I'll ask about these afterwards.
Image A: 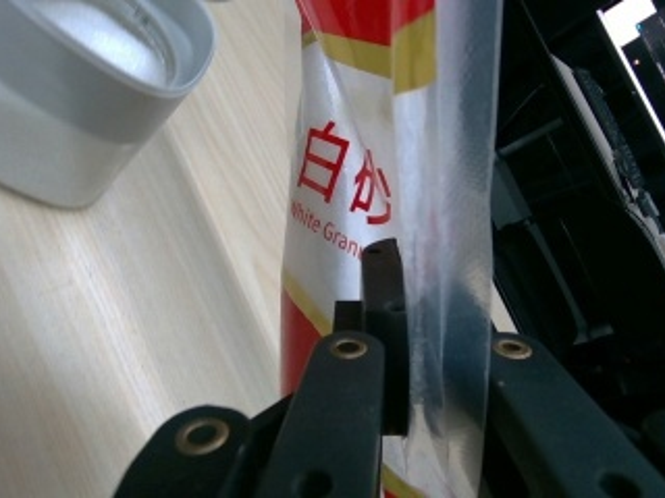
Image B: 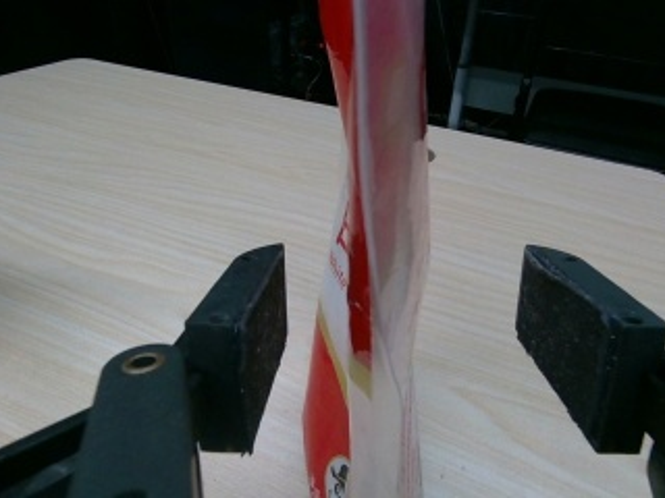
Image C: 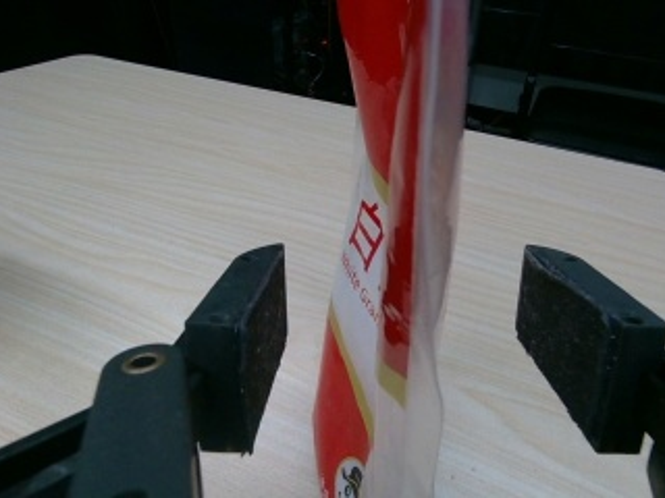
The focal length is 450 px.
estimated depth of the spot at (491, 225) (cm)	34.4
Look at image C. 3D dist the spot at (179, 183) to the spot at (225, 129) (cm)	11.7
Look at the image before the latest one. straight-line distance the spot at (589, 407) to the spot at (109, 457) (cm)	7.3
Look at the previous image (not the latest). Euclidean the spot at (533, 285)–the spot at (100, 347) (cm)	23.1
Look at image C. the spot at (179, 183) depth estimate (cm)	38.5
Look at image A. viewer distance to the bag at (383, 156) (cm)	11.7
